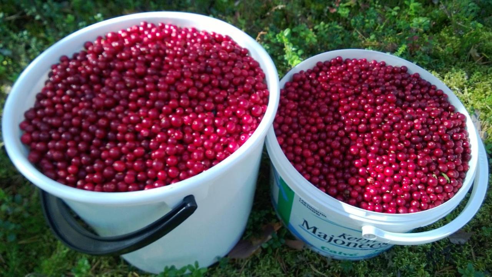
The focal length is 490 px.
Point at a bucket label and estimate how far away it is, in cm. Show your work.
Position in the image: (321, 227)
Edge pixels: (271, 196), (371, 257)
Size in the image = sqrt((371 - 271)^2 + (257 - 196)^2) = 117 px
Real size ≈ 14.4 cm
Depth = focal length * real size / size in the image = 490 * 14.4 / 117 = 60.3 cm
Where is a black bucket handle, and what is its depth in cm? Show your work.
Position in the image: (109, 243)
Edge pixels: (50, 227), (189, 216)
Size in the image = sqrt((189 - 50)^2 + (227 - 216)^2) = 139 px
Real size ≈ 13.3 cm
Depth = focal length * real size / size in the image = 490 * 13.3 / 139 = 46.9 cm
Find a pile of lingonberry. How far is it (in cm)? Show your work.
Position in the image: (143, 108)
Edge pixels: (21, 140), (263, 77)
Size in the image = sqrt((263 - 21)^2 + (140 - 77)^2) = 250 px
Real size ≈ 25.6 cm
Depth = focal length * real size / size in the image = 490 * 25.6 / 250 = 50.2 cm
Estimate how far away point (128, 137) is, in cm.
47.9
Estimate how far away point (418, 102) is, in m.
0.61
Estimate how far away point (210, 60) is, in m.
0.54
